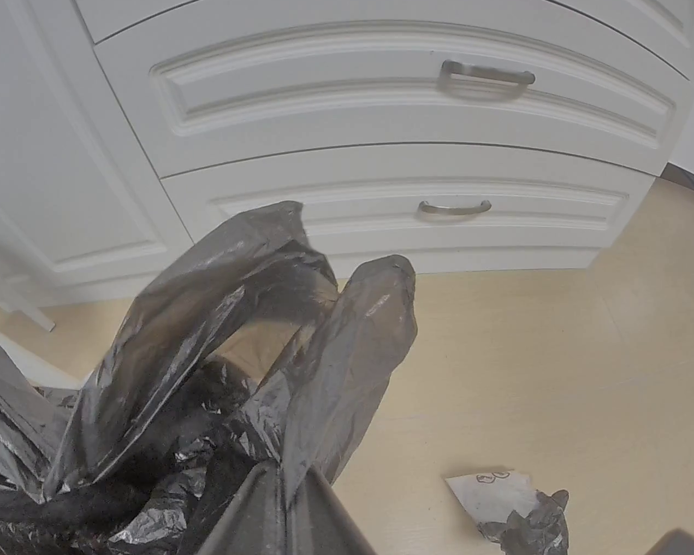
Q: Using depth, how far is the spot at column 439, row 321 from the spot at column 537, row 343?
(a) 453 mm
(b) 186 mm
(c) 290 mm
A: (b)
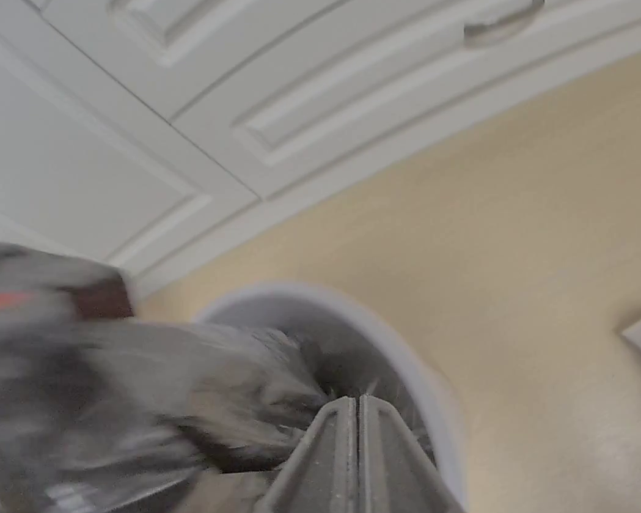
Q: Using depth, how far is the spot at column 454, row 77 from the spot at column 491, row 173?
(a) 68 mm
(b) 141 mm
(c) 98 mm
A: (b)
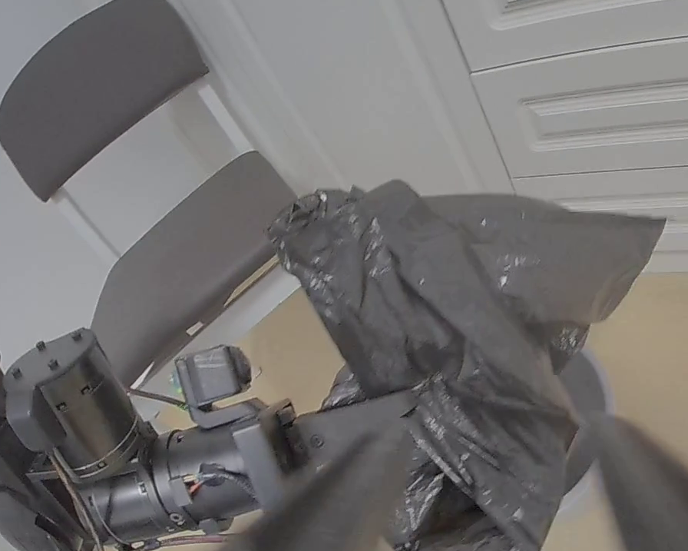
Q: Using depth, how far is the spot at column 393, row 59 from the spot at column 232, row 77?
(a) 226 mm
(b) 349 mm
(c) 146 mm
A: (b)
